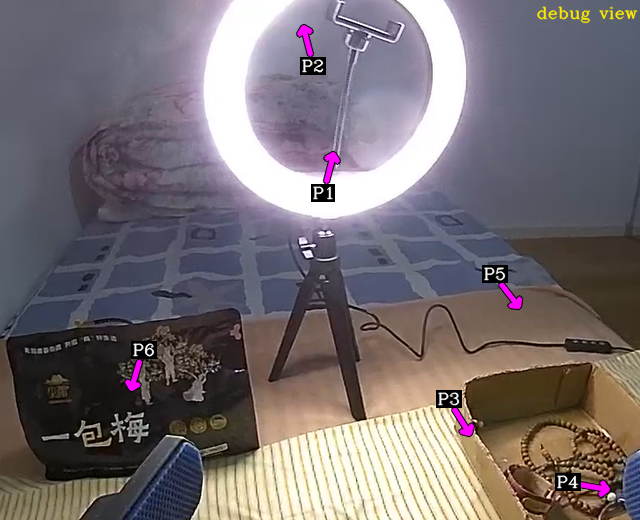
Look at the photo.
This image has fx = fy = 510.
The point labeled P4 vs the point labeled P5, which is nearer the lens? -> I'd say the point labeled P4.
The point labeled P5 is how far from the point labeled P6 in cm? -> They're about 58.3cm apart.
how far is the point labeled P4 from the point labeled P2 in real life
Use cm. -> Around 156.3cm, point to point.
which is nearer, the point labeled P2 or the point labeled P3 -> That would be the point labeled P3.
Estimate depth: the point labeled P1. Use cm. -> Somewhere near 49.3cm.
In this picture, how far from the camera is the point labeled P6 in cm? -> Roughly 44.6cm from the viewpoint.
